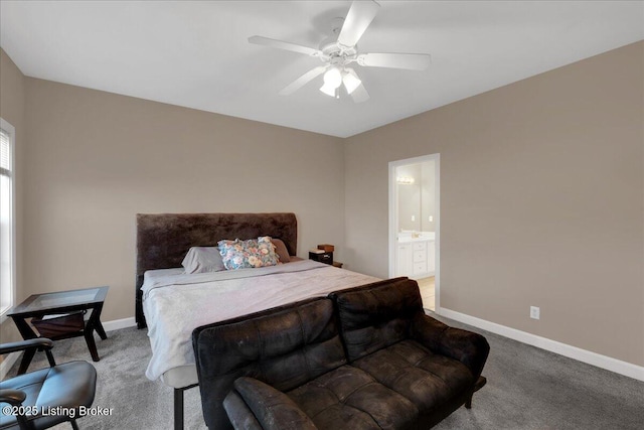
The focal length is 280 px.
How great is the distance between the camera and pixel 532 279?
285 cm

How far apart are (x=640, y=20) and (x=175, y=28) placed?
11.1 ft

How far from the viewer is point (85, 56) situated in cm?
244

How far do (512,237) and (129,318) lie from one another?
445cm

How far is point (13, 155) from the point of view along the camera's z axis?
253cm

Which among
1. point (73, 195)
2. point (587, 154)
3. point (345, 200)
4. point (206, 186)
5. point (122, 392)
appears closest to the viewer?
point (122, 392)

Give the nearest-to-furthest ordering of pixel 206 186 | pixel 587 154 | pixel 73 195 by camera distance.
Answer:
pixel 587 154 → pixel 73 195 → pixel 206 186

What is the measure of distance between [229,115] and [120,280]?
2.51m

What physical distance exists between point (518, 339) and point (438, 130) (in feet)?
8.53

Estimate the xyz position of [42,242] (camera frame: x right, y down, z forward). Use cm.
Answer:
(-287, 28, 285)

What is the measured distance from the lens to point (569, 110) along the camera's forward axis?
2.61m

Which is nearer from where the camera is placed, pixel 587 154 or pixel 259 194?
pixel 587 154

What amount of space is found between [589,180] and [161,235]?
14.6 feet

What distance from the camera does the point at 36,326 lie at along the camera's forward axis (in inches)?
92.9

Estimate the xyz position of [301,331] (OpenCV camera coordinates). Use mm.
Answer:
(-124, 704, 1671)

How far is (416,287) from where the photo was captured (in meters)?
2.31

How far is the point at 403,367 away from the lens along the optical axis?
1.70m

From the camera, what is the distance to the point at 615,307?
7.80 feet

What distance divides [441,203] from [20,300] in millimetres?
4693

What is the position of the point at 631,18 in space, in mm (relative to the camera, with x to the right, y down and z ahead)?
(2208, -1400, 1977)

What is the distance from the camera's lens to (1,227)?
2.43 m

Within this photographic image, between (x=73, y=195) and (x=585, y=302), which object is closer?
(x=585, y=302)

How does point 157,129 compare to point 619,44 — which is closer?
point 619,44
